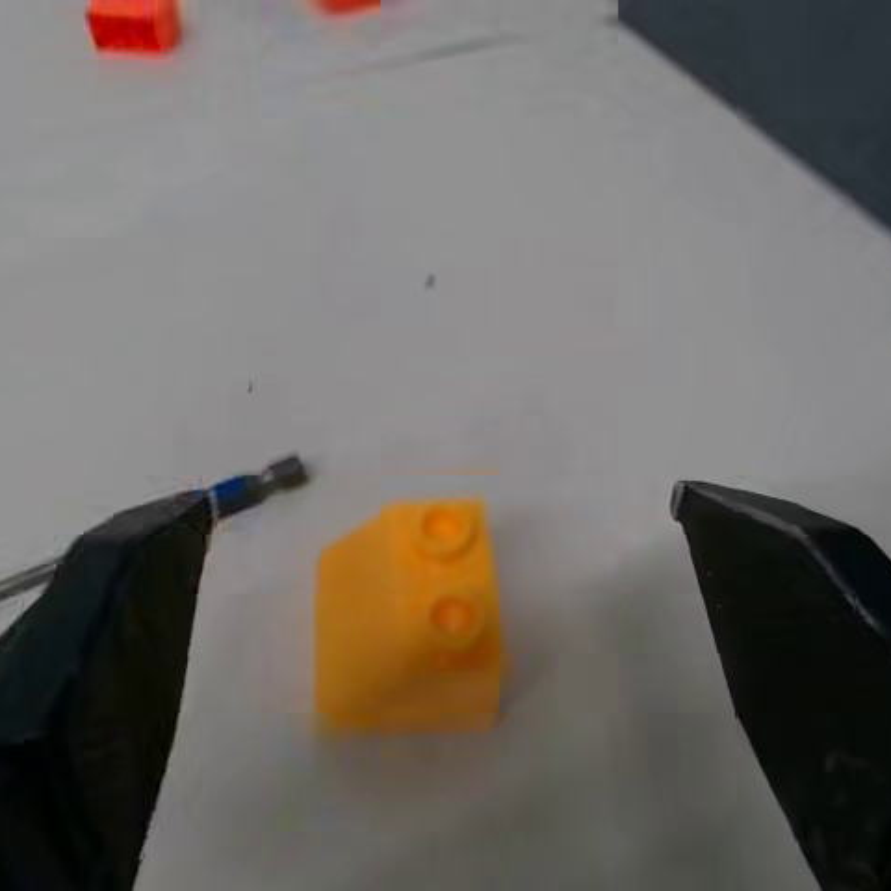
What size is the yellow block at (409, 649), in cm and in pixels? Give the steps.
Physical span ~ 4.3 cm
Endpoints: (409, 503), (409, 730)
Span in the image = 730 - 503 = 227 px
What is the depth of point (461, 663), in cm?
12.4
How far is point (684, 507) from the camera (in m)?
0.10
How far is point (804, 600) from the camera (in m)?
0.07
